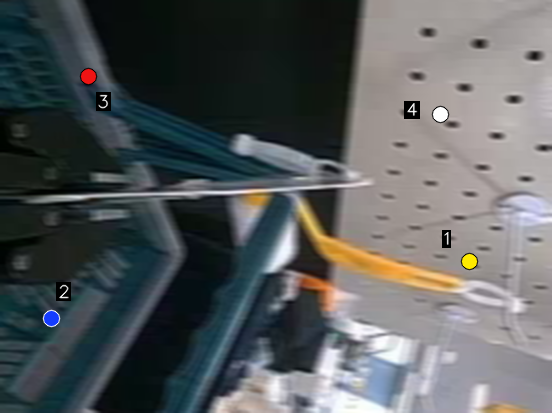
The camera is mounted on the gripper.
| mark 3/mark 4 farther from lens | Mark 4. |
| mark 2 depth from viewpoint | 35 cm. |
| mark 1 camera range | 37 cm. |
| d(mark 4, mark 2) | 32 cm. |
